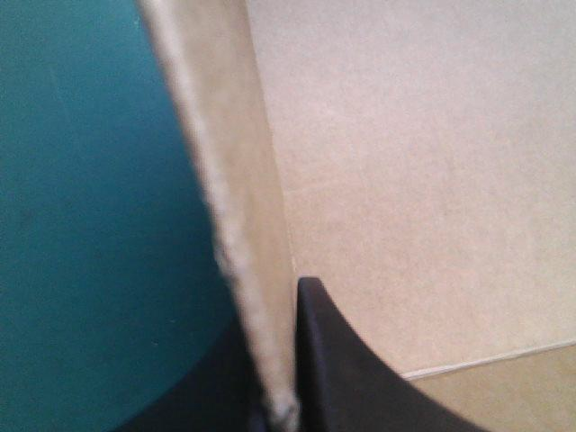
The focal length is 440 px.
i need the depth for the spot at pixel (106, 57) The camera is separated from the spot at pixel (106, 57) by 7.3 in.
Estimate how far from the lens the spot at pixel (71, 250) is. The distance between the lens and the spot at pixel (71, 250) is 7.7 in.
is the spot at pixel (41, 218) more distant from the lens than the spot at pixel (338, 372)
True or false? True.
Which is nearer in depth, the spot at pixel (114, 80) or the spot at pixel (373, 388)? Looking at the spot at pixel (114, 80) and the spot at pixel (373, 388), what sits nearer the lens is the spot at pixel (373, 388).
